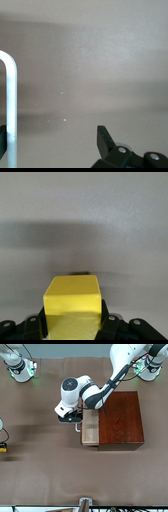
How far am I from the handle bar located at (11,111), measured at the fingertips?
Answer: 6.1cm
